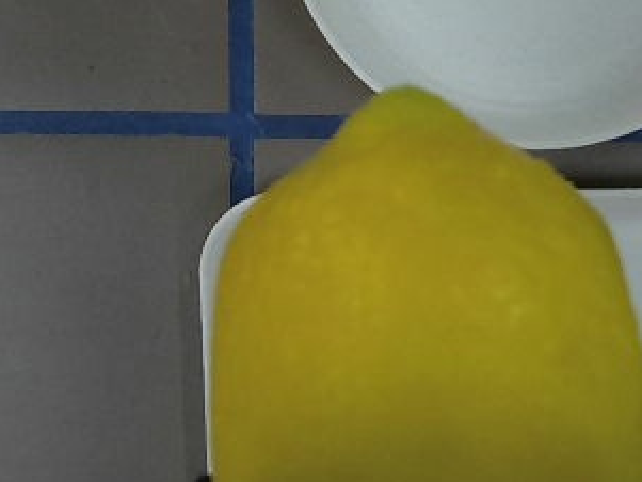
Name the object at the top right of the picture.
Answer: A round white plate
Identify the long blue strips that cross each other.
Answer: They look like strips of blue tape stuck to the grey surface.
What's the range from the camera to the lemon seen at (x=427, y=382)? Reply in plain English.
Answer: The estimated depth of the lemon seen at (x=427, y=382) from the camera is 12.1 cm.
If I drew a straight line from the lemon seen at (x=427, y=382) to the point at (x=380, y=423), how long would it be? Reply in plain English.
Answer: distance from the lemon seen at (x=427, y=382) to the point at (x=380, y=423) is roughly 0.8 cm
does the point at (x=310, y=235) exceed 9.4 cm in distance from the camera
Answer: yes
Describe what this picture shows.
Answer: A large yellow lemon is seen close up in front of a white tray or dish, with a round white plate behind it on a grey surface marked with blue tape.
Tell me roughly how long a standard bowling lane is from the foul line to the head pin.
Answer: A standard bowling lane is 60 feet, or about 18.3 metres, from the foul line to the head pin.
